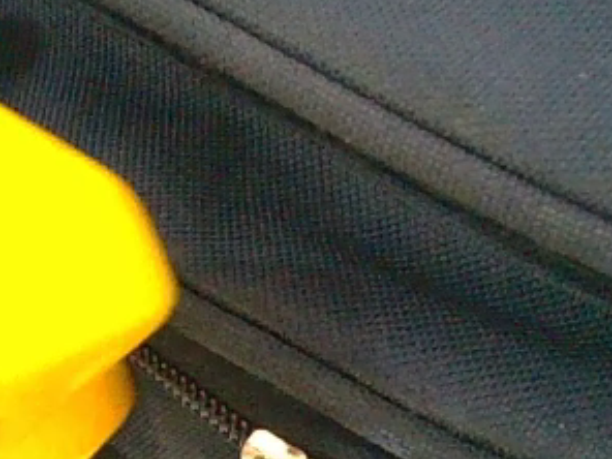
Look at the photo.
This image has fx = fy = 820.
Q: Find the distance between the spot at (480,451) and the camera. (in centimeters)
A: 9.9 centimeters
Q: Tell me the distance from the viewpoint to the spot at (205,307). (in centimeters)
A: 10.8 centimeters
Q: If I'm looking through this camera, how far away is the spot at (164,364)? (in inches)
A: 4.5 inches
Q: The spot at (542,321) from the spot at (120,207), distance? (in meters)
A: 0.053 meters
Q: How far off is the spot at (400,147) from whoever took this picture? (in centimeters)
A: 9.9 centimeters
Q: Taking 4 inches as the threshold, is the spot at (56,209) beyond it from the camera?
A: No
